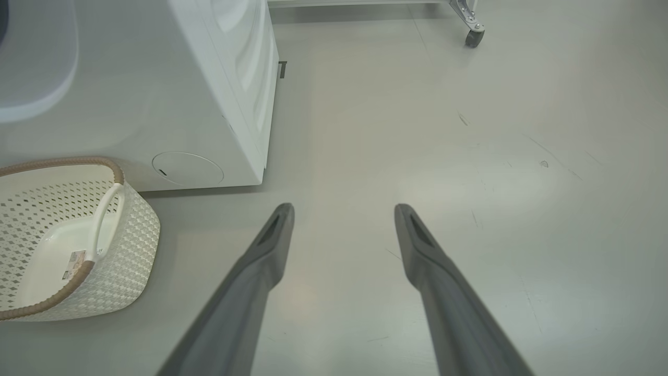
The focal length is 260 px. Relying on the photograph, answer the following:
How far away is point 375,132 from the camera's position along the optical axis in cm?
62.0

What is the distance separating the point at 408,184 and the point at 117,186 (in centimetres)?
50.8

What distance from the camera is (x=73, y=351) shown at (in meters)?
0.395

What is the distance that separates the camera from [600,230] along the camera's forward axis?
0.467 m

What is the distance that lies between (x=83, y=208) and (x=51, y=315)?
0.785 ft

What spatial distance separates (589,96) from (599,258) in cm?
50.7

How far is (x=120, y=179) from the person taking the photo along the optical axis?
373mm

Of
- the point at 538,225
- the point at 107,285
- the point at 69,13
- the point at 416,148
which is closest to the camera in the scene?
the point at 69,13

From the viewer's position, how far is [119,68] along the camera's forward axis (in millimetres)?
283

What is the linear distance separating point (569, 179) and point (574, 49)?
59.4cm

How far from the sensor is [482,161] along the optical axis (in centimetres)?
56.3

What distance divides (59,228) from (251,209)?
39.1 cm

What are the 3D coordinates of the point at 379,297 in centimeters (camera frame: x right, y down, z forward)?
(7.8, 15.3, 42.5)

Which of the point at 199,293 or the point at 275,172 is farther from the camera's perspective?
the point at 275,172

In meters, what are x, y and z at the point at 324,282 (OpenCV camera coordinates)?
(-0.014, 0.131, 0.440)

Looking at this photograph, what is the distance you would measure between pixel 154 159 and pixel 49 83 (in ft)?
0.501

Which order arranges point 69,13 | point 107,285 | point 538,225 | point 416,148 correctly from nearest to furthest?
1. point 69,13
2. point 107,285
3. point 538,225
4. point 416,148

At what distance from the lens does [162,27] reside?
25.2cm

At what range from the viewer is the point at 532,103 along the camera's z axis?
655 millimetres

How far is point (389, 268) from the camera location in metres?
0.451

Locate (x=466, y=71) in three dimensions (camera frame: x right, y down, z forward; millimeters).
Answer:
(393, -399, 734)

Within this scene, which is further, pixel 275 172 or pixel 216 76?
pixel 275 172
